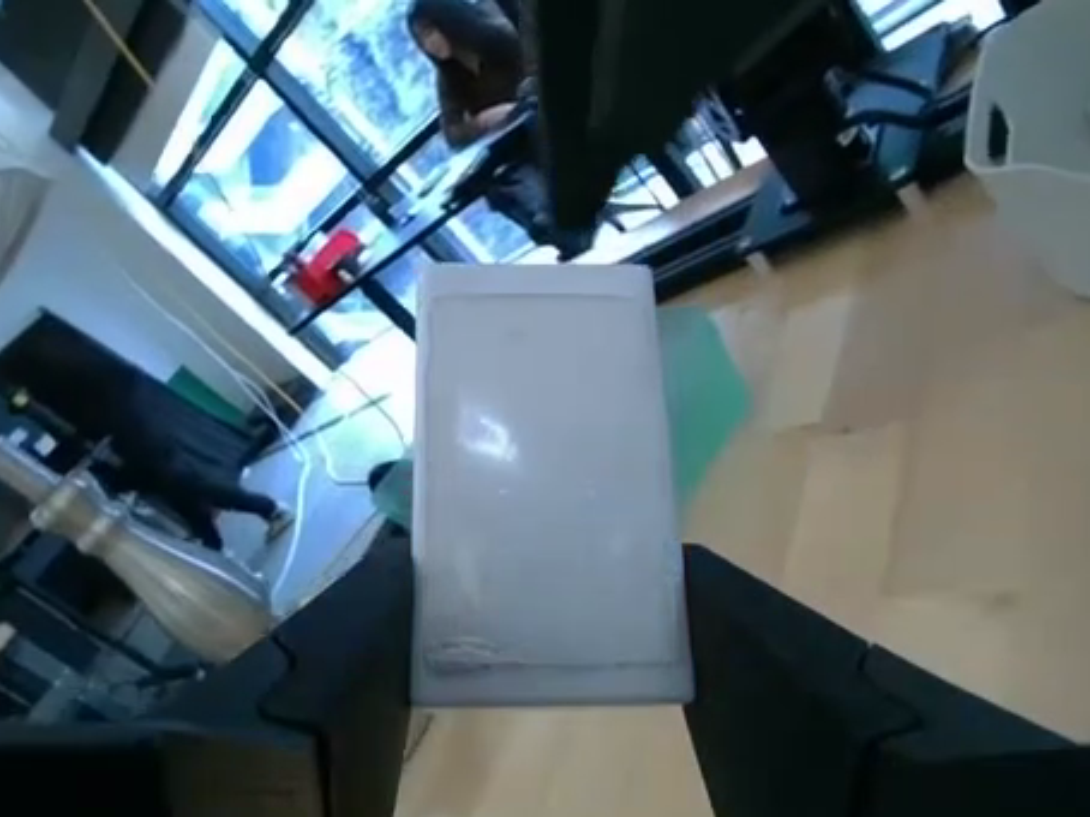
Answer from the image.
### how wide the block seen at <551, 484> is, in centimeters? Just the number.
3.4

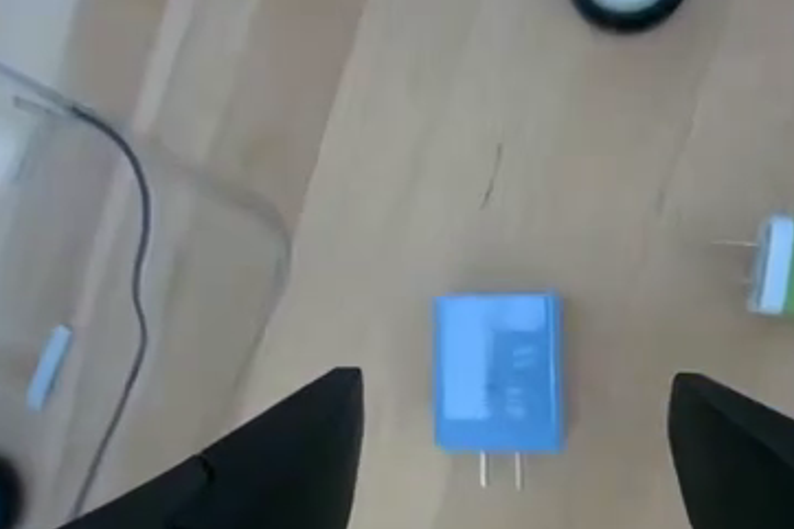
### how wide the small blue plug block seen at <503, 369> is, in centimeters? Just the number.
4.5

